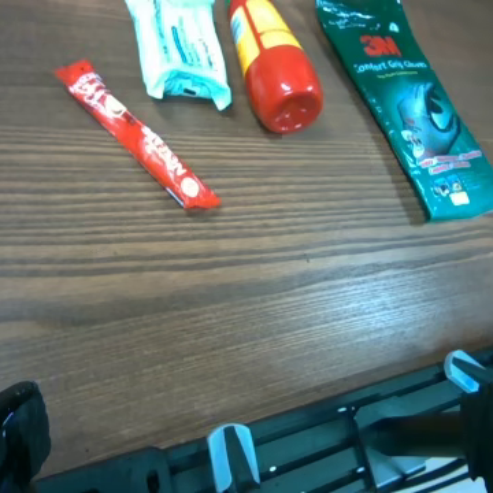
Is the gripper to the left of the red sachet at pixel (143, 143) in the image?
No.

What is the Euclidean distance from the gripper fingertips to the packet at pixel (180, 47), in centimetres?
33 centimetres.

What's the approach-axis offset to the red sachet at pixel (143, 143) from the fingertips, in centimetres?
26 centimetres.

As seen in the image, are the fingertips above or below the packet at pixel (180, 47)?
Below.

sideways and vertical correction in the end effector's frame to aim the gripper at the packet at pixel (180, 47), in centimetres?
Left by 7 centimetres / up by 6 centimetres.

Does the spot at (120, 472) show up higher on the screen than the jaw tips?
No.

